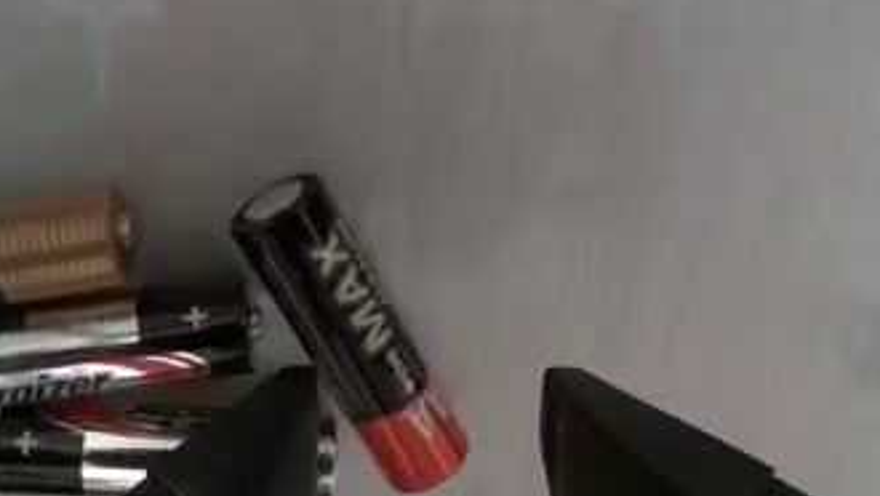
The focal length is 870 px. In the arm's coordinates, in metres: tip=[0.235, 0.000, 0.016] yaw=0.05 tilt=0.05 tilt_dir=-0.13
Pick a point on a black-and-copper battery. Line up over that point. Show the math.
Black-and-copper battery: at (9, 252)
Where the gripper would land: (414, 340)
Offset right in the image ≈ -0.054 m
Offset up in the image ≈ 0.016 m
Image right, in the arm's axes = (cos(yaw), sin(yaw)) = (cos(0.05), sin(0.05)) = (0.999, 0.050)
Image up, in the arm's axes = (-sin(yaw), cos(yaw)) = (-0.050, 0.999)
Move = offset right × image right + offset up × image up = -0.054 × (0.999, 0.050) + 0.016 × (-0.050, 0.999) = (-0.055, 0.013) m
Target = tip + move = (0.235, 0.000) + (-0.055, 0.013) = (0.180, 0.013) m
Length of the move = √((-0.055)² + 0.013²) = 0.057 m
Lined up before moving (within 0.02 m)? 0.057 ≥ 0.02, so no
